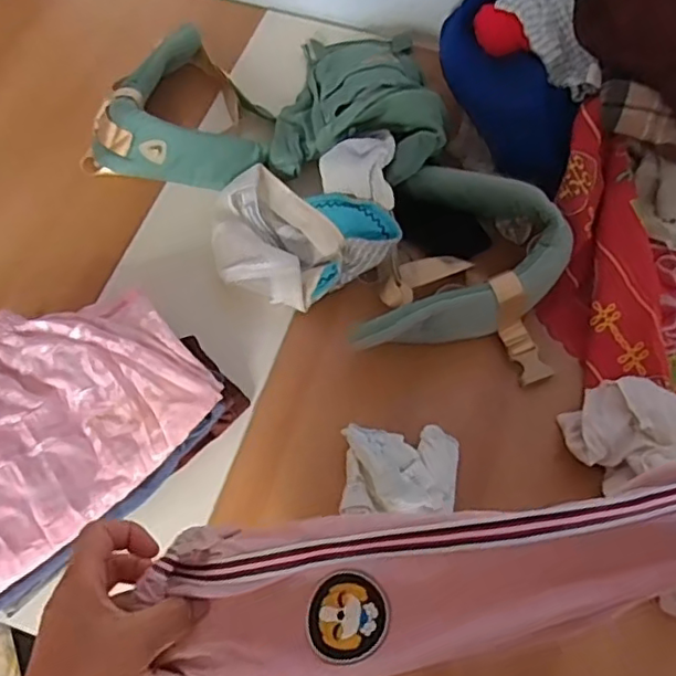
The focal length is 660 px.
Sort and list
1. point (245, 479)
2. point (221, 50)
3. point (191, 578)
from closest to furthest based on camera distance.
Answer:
point (191, 578) < point (245, 479) < point (221, 50)

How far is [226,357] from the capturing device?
0.682 m

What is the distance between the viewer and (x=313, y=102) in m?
0.770

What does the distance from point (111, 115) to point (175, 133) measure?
0.065 m

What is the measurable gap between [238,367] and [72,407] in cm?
16.2

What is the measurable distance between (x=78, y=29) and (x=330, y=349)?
1.887 ft

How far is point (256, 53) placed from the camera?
86.8cm

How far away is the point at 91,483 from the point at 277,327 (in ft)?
0.799

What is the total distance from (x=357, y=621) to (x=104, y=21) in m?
0.826

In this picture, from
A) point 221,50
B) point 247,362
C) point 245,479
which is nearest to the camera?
point 245,479

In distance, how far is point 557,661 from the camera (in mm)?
525

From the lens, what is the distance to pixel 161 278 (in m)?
0.723

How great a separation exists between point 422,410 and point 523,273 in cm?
16.5

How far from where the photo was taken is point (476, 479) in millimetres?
625

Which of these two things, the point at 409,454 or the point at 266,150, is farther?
the point at 266,150

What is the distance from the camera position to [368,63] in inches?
29.15

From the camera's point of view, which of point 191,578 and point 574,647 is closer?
point 191,578

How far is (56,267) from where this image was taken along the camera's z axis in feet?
2.349

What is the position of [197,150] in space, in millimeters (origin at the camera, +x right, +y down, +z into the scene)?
(-149, -198, 700)

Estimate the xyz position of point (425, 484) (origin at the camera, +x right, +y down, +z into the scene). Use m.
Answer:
(0.075, 0.125, 0.564)

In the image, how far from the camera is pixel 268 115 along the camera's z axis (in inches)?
31.70

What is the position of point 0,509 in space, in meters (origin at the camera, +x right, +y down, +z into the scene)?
(-0.269, 0.137, 0.528)
